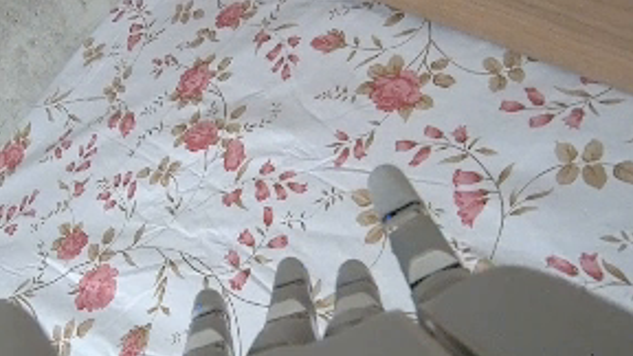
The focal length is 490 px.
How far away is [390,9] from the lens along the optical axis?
67.8cm

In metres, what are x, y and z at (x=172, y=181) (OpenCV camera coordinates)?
(-0.191, 0.004, 0.622)

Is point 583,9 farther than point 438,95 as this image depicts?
No

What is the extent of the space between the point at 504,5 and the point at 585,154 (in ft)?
0.507

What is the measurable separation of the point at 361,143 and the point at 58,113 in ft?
1.728

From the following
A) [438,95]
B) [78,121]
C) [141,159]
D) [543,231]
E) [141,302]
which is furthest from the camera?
[78,121]

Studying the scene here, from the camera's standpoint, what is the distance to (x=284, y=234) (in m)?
0.539

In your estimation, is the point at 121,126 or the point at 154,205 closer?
the point at 154,205

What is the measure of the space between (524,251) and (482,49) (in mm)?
228

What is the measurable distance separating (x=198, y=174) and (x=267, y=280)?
178mm

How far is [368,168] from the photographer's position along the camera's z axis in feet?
1.839

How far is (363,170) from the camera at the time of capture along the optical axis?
560 millimetres

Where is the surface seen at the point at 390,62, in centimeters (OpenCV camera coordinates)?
(7.7, -12.2, 63.3)

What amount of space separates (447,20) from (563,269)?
0.936 feet

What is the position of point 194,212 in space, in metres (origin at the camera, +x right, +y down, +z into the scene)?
(-0.151, 0.038, 0.584)

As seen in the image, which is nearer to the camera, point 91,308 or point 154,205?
point 91,308

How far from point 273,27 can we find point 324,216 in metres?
0.309

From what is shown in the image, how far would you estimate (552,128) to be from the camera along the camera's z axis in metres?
0.538

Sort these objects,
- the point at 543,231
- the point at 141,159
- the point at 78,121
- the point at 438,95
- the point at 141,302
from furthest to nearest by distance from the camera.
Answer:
the point at 78,121 → the point at 141,159 → the point at 438,95 → the point at 141,302 → the point at 543,231

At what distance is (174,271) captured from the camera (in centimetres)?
54.4

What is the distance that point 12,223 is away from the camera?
0.660 m

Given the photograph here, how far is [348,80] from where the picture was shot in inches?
25.12

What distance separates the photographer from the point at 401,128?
578mm
